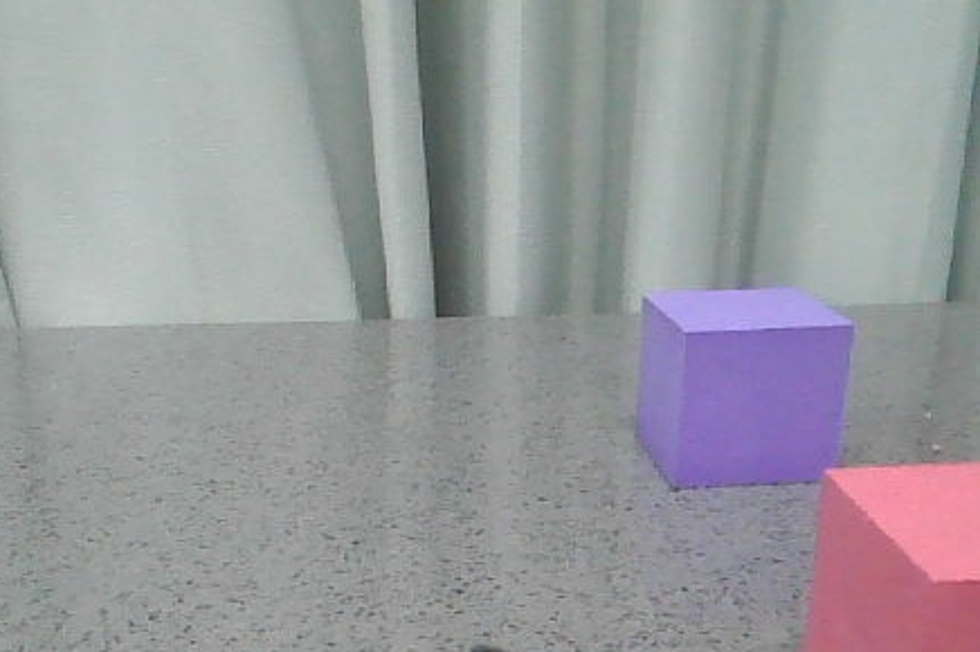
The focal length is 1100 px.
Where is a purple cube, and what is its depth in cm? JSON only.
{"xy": [740, 365], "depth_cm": 38.6}
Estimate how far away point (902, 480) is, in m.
0.26
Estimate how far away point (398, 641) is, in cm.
30.5
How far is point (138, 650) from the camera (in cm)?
30.4
